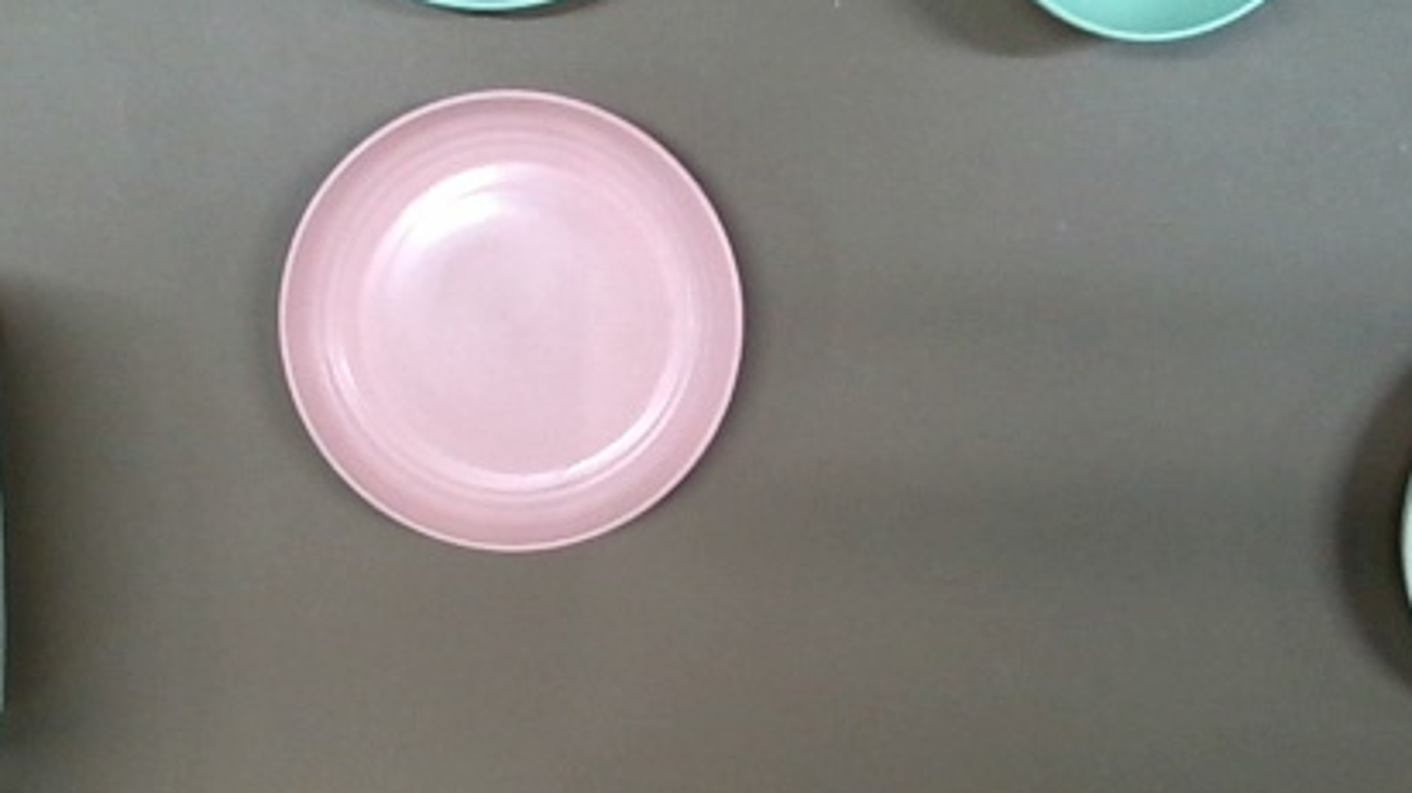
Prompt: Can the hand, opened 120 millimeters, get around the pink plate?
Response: Nope.

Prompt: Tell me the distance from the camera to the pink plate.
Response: Around 587 millimeters.

